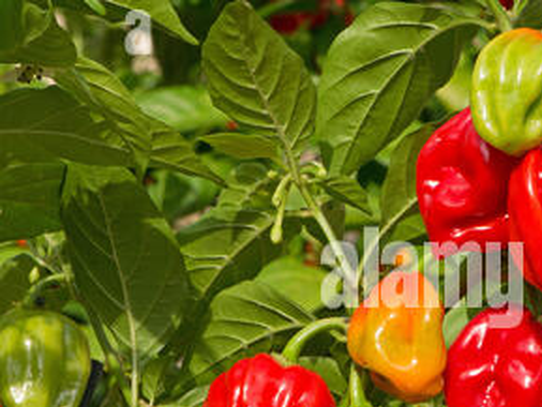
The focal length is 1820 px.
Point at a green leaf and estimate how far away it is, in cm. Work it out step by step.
Position in the image: (124, 259)
Endpoints: (90, 171), (156, 349)
Apparent span = √((156 − 90)² + (349 − 171)²) = 190 px
Real span ≈ 6.9 cm
Depth = focal length × real span ÷ apparent span = 1820 × 6.9 ÷ 190 = 66.1 cm
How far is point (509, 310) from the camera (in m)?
0.614
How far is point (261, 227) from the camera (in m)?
0.694
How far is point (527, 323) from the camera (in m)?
0.610
